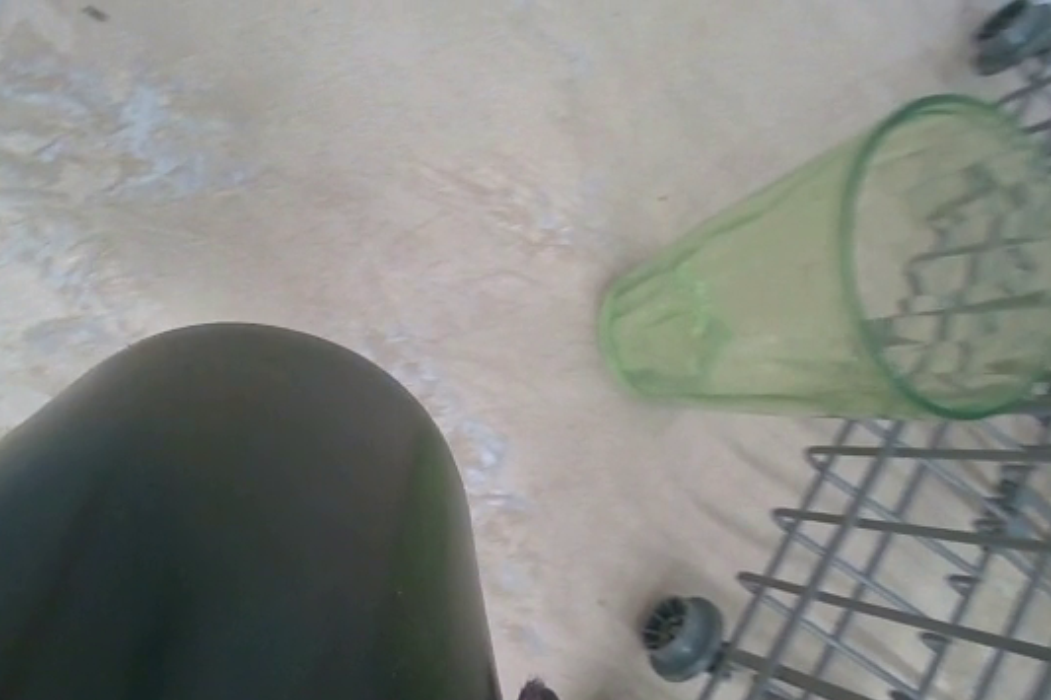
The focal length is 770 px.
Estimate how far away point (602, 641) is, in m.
0.318
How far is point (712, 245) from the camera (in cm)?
23.7
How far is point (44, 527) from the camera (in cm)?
7.1
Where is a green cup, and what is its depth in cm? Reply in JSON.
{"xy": [894, 279], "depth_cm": 24.8}
